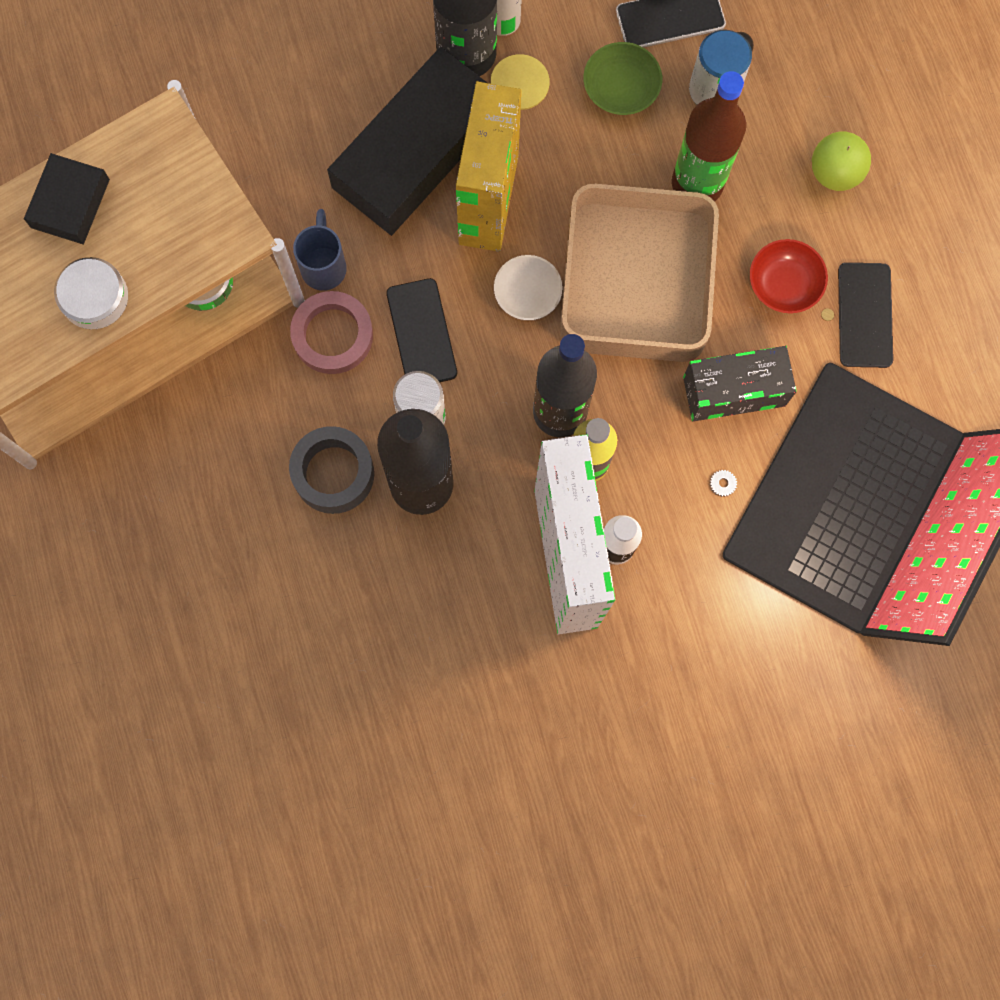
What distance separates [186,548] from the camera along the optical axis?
202.0cm

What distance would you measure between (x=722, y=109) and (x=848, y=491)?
0.543 meters

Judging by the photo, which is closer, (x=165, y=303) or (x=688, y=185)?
(x=165, y=303)

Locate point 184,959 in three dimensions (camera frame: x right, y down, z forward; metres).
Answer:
(-0.407, 0.593, 1.912)

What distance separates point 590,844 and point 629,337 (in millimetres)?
696

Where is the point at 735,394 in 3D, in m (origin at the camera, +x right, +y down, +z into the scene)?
(0.316, -0.141, 1.989)

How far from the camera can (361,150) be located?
6.779 feet

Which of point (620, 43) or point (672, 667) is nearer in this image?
point (672, 667)

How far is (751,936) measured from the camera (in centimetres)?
192.4

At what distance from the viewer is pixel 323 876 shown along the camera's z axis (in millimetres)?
1935

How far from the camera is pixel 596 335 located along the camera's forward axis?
2.082 meters

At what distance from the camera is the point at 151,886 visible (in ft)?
6.333

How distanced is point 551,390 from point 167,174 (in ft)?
1.851

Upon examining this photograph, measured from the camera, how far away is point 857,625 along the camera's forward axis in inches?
78.50

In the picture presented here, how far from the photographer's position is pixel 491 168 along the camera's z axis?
191.1 cm

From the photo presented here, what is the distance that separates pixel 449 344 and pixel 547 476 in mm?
393

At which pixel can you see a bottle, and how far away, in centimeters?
[622,538], 189.1 centimeters

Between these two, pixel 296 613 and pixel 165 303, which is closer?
pixel 165 303
